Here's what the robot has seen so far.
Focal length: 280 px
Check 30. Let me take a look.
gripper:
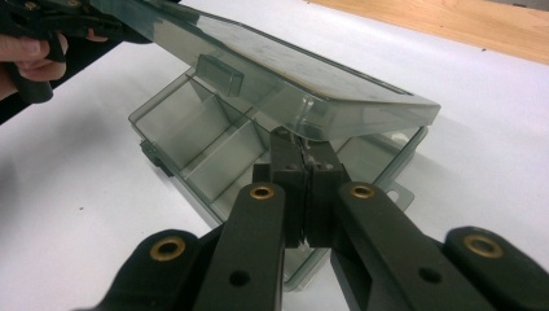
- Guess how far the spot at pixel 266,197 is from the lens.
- 7.3 cm.
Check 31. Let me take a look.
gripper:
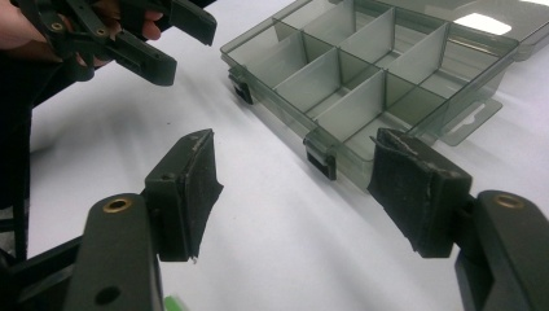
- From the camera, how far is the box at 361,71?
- 21.6 cm.
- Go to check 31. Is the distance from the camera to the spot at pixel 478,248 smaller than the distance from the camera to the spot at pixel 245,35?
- Yes.
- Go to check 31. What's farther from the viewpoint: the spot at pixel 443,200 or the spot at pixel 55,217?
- The spot at pixel 55,217.
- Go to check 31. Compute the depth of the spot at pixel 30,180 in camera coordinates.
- 31.0 cm.
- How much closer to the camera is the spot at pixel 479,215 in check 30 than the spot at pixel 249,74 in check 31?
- 6.6 cm.
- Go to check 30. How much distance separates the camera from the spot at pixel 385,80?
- 25.1 cm.
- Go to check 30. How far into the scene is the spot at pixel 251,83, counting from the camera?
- 10.1 cm.
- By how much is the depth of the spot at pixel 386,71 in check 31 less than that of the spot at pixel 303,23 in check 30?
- 13.3 cm.
